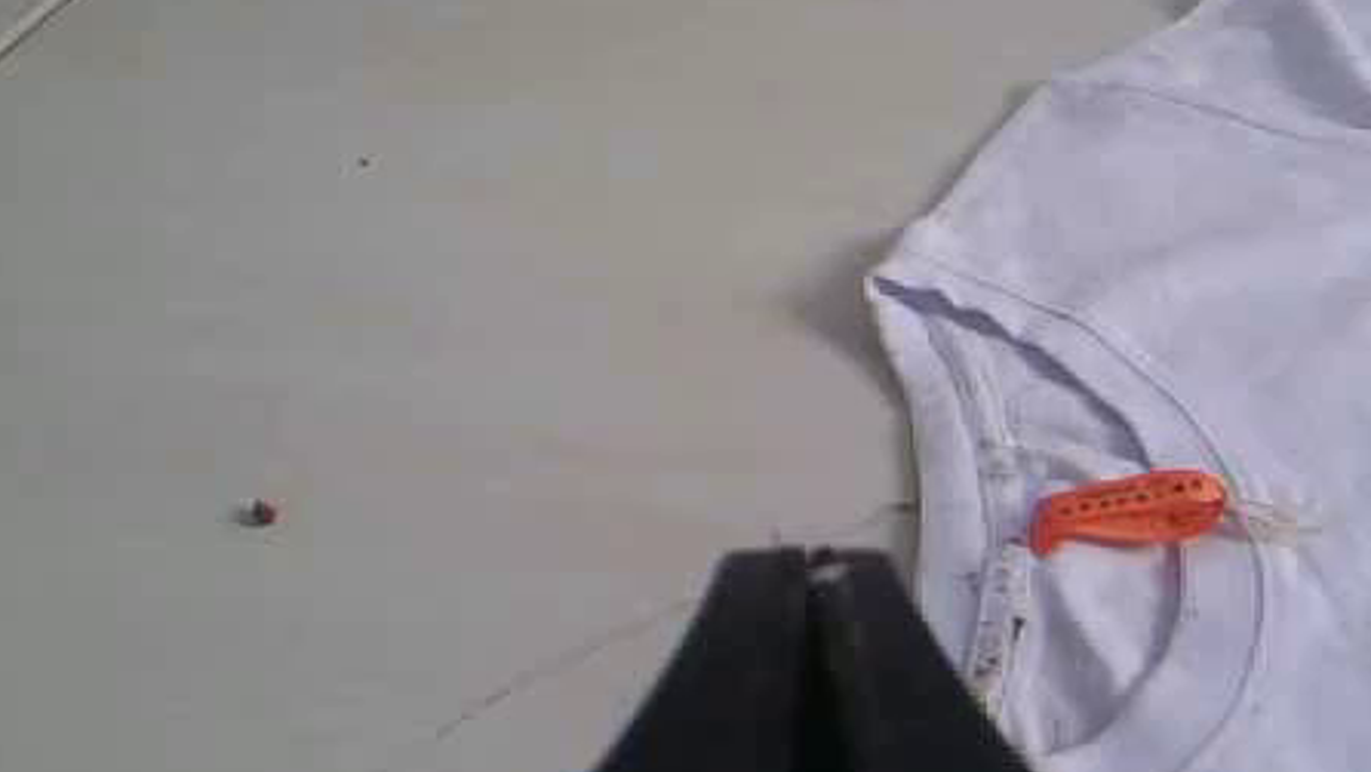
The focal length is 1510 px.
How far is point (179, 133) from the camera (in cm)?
53.6
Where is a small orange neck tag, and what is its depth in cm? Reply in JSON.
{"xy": [1129, 505], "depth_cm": 36.9}
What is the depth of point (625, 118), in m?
0.552
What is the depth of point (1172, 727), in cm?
32.5
